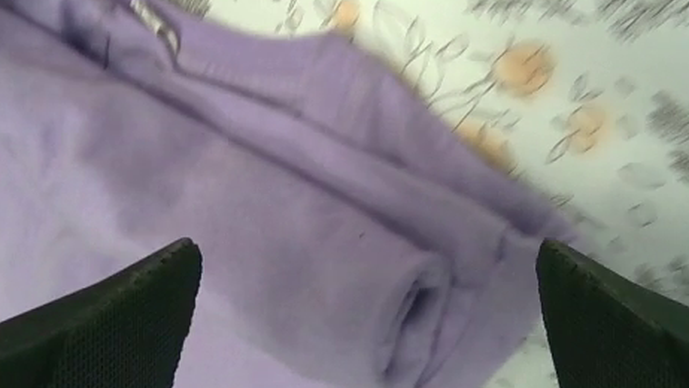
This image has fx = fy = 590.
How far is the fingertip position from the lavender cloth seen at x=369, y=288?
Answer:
It's 2.7 cm.
